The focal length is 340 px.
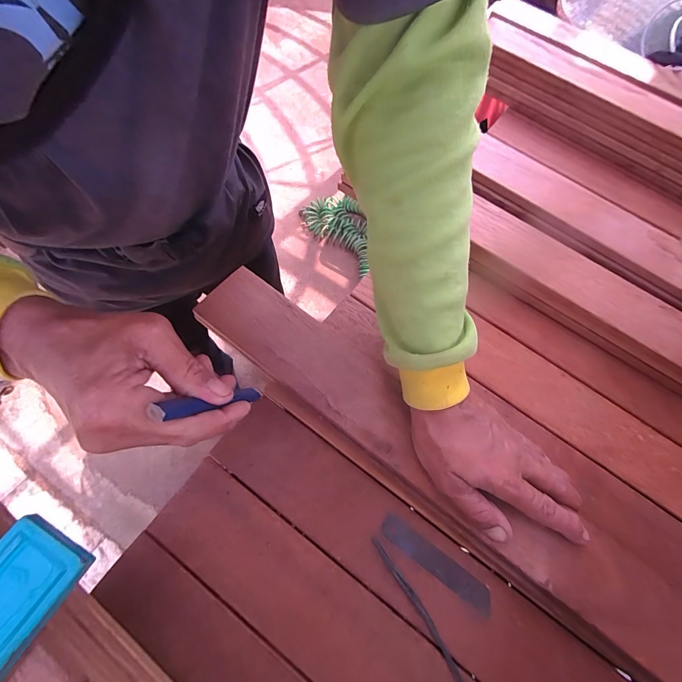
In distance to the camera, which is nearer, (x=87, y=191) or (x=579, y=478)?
(x=87, y=191)

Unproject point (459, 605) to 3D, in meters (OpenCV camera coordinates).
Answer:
(0.089, 0.200, 0.254)

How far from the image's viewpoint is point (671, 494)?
300 mm

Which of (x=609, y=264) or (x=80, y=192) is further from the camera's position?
(x=609, y=264)

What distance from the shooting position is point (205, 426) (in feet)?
0.607

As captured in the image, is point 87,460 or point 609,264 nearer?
point 609,264

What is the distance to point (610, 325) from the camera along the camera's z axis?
12.78 inches

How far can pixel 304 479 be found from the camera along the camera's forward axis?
0.278m

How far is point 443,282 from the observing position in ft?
0.733

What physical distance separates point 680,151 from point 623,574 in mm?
519

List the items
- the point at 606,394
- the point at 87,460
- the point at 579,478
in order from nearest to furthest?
the point at 579,478 → the point at 606,394 → the point at 87,460

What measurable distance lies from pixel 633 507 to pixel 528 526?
118 mm

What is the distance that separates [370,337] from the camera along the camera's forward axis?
1.106ft

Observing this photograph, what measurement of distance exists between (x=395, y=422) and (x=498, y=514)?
97 mm

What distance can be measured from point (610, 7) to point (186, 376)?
0.925m

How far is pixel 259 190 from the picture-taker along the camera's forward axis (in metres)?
0.467

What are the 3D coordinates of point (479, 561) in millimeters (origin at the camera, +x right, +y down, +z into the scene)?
(109, 174, 265)

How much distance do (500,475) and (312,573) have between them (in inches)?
6.23

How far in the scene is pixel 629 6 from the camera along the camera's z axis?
0.578 m

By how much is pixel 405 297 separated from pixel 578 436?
0.228 metres

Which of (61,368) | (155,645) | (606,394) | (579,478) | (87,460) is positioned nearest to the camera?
(61,368)

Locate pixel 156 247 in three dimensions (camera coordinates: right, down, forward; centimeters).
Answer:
(-18.8, -9.6, 34.3)

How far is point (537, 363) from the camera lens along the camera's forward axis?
0.341 m
